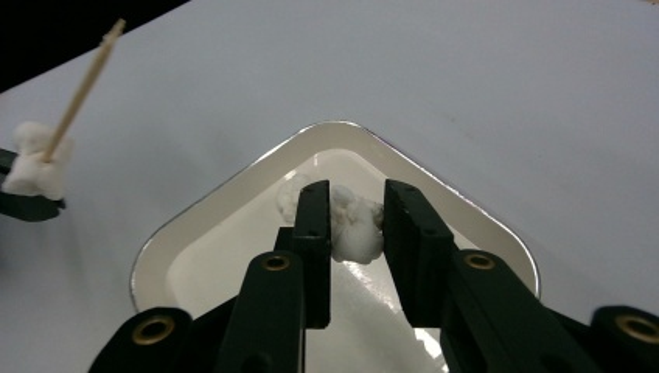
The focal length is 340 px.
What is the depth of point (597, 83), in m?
0.203
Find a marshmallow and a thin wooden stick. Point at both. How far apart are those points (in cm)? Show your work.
Marshmallow: pixel (34, 177), depth ≈ 13.0 cm
Thin wooden stick: pixel (56, 140), depth ≈ 13.4 cm
Difference across the image ≈ 1.6 cm
Depth difference = 13.4 - 13.0 = 0.4 cm
Straight-line distance = √(difference across the image² + depth difference²) = √(1.6² + 0.4²) = 1.6 cm
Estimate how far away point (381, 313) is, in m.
0.148
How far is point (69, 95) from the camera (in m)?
0.338
